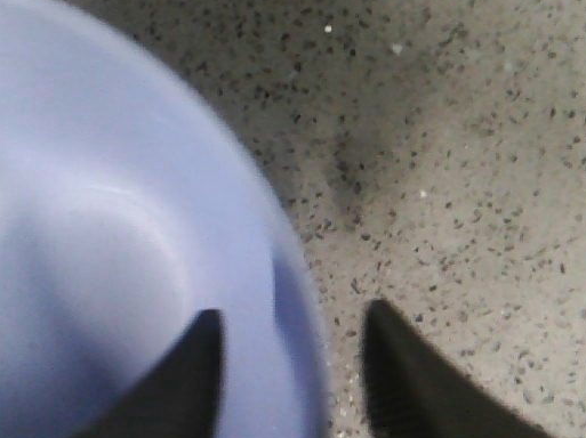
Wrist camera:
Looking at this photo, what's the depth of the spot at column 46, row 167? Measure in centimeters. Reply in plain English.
15.2 centimeters.
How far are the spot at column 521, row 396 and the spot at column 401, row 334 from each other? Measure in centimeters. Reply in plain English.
Somewhere around 8.4 centimeters.
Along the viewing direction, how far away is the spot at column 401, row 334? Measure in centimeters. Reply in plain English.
I'd say 9.9 centimeters.
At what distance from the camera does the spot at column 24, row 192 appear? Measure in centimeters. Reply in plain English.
Estimated at 15.6 centimeters.
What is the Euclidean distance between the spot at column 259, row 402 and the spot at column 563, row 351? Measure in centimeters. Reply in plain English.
roughly 8.7 centimeters
